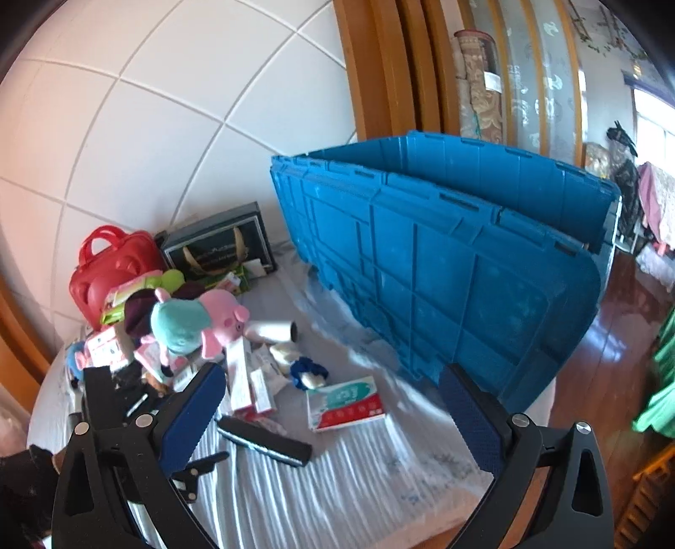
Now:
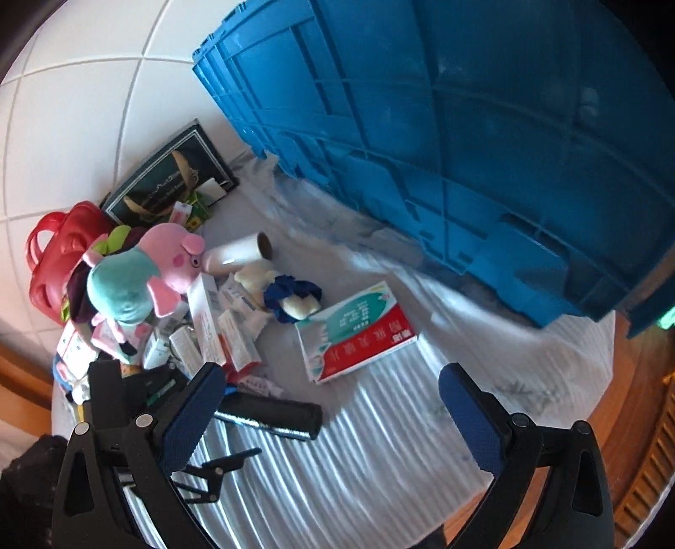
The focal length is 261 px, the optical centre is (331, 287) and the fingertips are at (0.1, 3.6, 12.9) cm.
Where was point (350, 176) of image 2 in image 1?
[365, 309]
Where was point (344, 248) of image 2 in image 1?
[350, 348]
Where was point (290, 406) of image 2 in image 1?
[291, 442]
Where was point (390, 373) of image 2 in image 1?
[363, 434]
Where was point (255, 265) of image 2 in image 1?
[286, 345]
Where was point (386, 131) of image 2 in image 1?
[389, 299]
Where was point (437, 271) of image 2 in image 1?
[409, 375]
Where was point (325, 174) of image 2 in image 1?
[350, 299]
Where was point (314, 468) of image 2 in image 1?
[297, 486]
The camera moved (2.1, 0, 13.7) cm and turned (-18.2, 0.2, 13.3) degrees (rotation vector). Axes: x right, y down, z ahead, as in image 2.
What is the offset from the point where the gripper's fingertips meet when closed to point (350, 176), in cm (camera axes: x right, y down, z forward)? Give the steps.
Match in image 1: (365, 309)
Lens distortion: too large to triangulate
Depth ≈ 20.4 cm
Right of the camera ≈ 1.6 cm
Down from the camera ≈ -9.3 cm
From the fingertips = (right, down, depth) − fingertips = (1.6, -9.3, 20.4) − (0.1, 3.6, 12.9) = (1.5, -12.9, 7.5) cm
Is that point where the fingertips would close? no
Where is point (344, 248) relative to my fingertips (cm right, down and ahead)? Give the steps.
Match in image 1: (350, 348)
Lens distortion: too large to triangulate
Depth ≈ 31.0 cm
Right of the camera = (x − centre x) × depth ÷ focal length = (344 − 331) × 31.0 ÷ 261 = 1.5 cm
Down from the camera = (y − centre y) × depth ÷ focal length = (248 − 287) × 31.0 ÷ 261 = -4.6 cm
From the fingertips = (right, down, depth) − fingertips = (1.5, -4.6, 31.0) − (0.1, 3.6, 12.9) = (1.4, -8.2, 18.1) cm
Is that point where the fingertips would close? no
